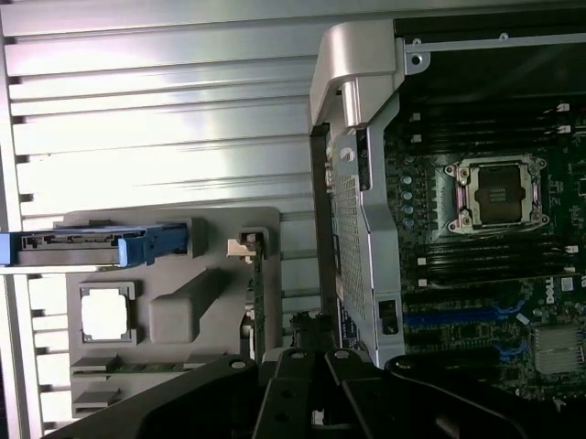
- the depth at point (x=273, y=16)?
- Approximately 362mm
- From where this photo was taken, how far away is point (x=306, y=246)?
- Approximately 371mm
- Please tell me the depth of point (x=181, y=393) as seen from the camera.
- Approximately 86mm
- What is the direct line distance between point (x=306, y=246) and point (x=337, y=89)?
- Approximately 185mm
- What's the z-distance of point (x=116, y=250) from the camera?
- Approximately 216mm
